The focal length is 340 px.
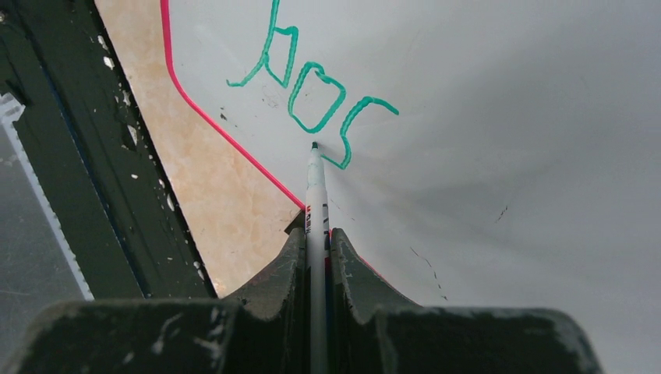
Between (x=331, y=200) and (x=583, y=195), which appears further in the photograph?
(x=331, y=200)

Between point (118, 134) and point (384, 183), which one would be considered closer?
point (384, 183)

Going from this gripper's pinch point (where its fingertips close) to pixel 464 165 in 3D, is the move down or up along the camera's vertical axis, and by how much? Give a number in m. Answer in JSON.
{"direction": "up", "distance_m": 0.030}

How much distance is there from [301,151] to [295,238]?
3.42 inches

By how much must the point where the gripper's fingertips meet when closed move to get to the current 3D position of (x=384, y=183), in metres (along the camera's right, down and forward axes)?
(0.031, -0.023, 0.022)

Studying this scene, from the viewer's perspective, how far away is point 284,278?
3.41 inches

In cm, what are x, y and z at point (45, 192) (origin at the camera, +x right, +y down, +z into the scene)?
(-26.0, 0.2, 30.4)

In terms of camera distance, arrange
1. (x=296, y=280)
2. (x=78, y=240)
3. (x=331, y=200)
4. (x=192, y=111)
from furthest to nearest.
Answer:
(x=78, y=240), (x=192, y=111), (x=331, y=200), (x=296, y=280)

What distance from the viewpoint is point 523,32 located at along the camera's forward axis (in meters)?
0.094

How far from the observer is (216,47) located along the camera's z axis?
0.184m

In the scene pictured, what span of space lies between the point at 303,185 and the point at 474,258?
10.9 centimetres

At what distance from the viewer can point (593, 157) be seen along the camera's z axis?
0.340 ft

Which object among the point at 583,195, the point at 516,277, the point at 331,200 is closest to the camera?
the point at 583,195

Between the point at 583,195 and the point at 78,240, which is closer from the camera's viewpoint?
the point at 583,195

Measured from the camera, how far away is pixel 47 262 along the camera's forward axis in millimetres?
320

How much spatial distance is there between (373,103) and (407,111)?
0.051 ft

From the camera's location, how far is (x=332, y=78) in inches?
5.84

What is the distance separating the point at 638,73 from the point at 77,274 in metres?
0.409

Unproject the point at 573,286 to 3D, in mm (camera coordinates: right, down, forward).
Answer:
(102, 41, 140)

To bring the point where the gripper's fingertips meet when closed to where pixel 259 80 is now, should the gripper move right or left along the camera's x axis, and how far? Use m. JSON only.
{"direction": "left", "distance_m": 0.034}

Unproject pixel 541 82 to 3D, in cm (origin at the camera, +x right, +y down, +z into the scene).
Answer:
(6.3, -3.2, 10.0)

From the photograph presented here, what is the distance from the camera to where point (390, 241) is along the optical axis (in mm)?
199

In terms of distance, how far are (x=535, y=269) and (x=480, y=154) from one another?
61mm

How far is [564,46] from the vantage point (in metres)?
0.091

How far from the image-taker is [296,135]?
19.1cm

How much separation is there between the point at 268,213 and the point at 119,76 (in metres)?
0.169

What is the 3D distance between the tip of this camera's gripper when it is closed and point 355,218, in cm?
6.1
